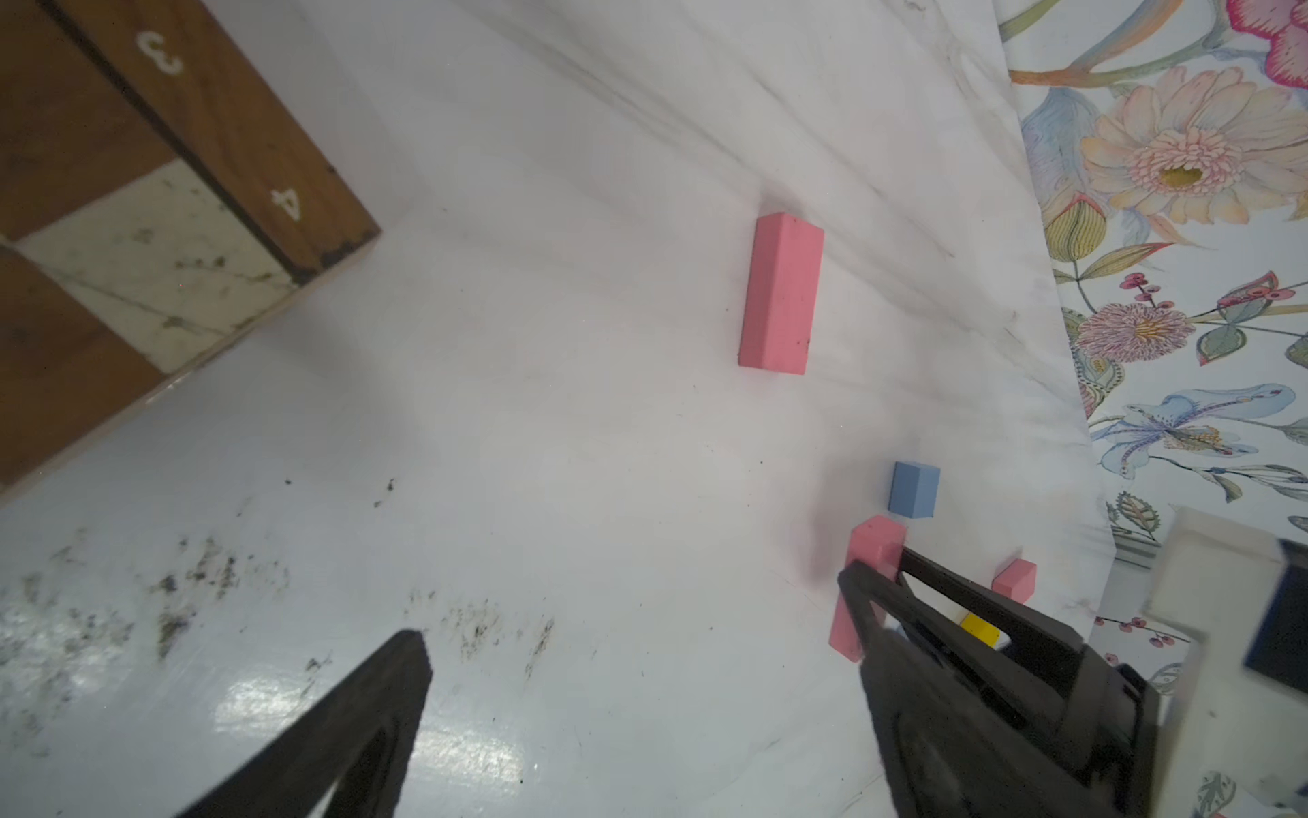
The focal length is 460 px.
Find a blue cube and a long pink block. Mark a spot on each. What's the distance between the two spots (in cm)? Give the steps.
Blue cube: pixel (915, 484), depth ≈ 27.9 cm
Long pink block: pixel (787, 240), depth ≈ 18.6 cm
Difference in the image plane ≈ 15.2 cm
Depth difference = 27.9 − 18.6 = 9.3 cm
Distance = √(difference in the image plane² + depth difference²) = √(15.2² + 9.3²) = 17.8 cm
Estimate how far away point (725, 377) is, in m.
0.196
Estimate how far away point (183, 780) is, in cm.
11.3
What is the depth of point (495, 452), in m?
0.146
